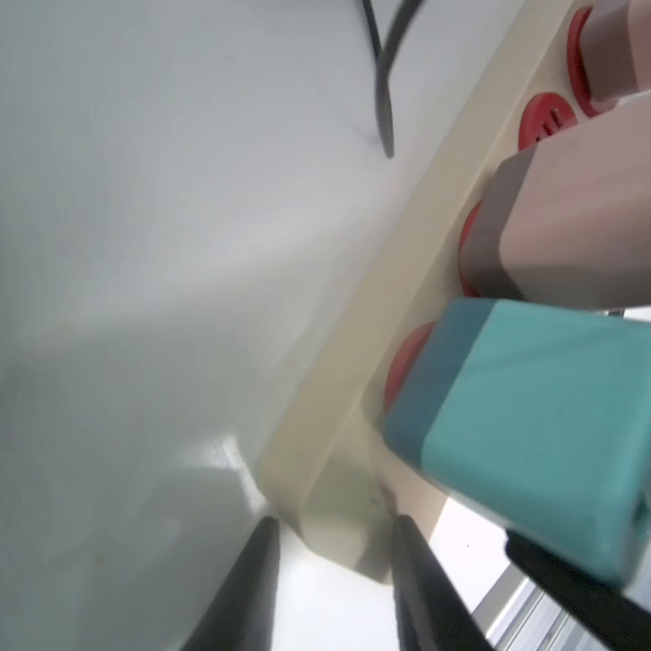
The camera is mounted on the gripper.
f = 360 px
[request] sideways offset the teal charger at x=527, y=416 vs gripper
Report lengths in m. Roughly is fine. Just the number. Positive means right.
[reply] +0.04
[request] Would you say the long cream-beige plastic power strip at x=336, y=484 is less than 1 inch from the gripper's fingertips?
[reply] yep
